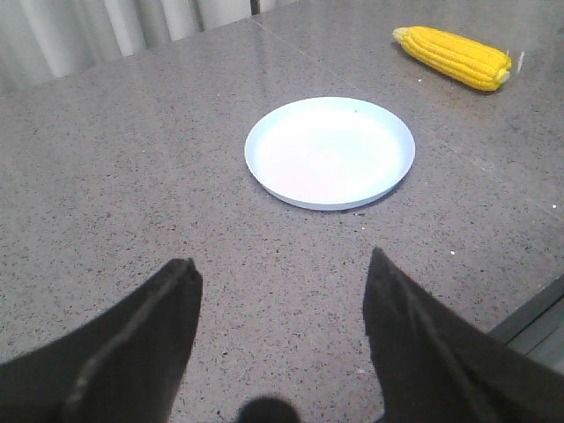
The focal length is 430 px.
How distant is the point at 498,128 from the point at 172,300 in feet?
1.62

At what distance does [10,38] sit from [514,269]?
2.286 feet

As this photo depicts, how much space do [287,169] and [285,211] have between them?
0.190ft

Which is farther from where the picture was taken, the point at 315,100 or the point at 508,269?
the point at 315,100

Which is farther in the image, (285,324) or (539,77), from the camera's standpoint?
(539,77)

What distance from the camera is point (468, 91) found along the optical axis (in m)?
0.56

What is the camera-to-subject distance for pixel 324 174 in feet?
1.50

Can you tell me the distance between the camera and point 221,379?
317mm

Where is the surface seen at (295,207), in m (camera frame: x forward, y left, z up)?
(0.432, -0.013, -0.016)

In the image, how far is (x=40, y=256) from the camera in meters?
0.41

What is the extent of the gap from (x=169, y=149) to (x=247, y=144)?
4.05 inches

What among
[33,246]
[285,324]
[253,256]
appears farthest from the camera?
[33,246]

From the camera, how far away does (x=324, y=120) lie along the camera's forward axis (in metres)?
0.53

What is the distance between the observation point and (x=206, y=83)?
621mm

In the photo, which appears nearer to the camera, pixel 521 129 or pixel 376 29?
pixel 521 129

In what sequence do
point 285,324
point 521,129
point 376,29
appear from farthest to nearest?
point 376,29 → point 521,129 → point 285,324

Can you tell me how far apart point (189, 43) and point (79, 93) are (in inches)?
7.68

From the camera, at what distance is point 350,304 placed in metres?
0.35

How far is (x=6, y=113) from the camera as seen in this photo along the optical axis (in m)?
0.60

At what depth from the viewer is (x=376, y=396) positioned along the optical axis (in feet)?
0.98

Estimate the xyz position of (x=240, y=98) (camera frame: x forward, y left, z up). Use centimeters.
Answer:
(58.6, 5.8, 12.7)

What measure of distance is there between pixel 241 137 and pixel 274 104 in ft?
0.26

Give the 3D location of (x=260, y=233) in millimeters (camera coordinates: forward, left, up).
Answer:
(412, 21, -39)
